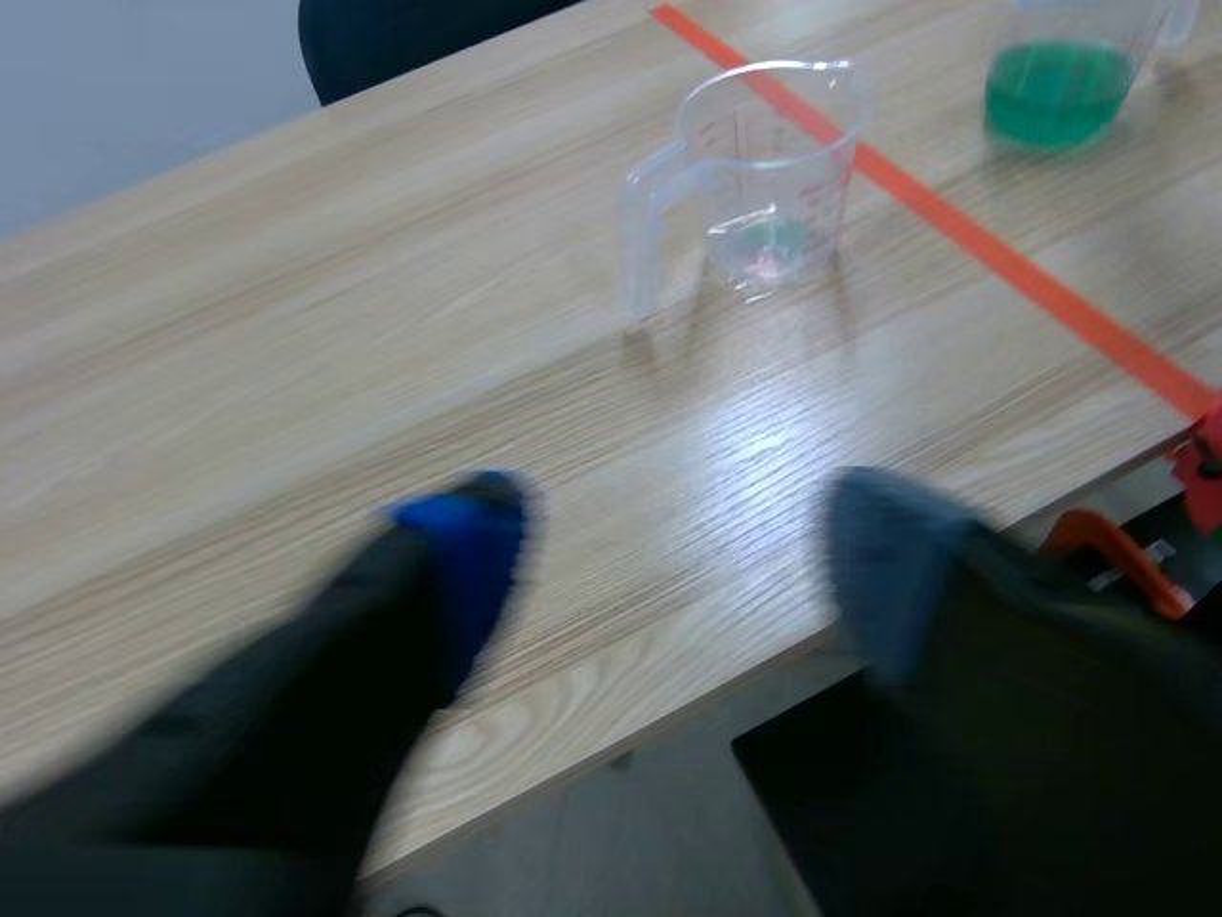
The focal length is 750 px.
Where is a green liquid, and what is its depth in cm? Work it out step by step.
Location: (1054, 94)
Edges: (1058, 42), (1058, 146)
Apparent size = 146 − 42 = 104 px
Physical size ≈ 5.5 cm
Depth = focal length × physical size / apparent size = 750 × 5.5 / 104 = 39.7 cm
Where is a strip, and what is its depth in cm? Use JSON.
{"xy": [1173, 383], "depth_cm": 33.5}
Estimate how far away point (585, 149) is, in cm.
52.2
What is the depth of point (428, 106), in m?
0.596
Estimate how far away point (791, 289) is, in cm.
41.0
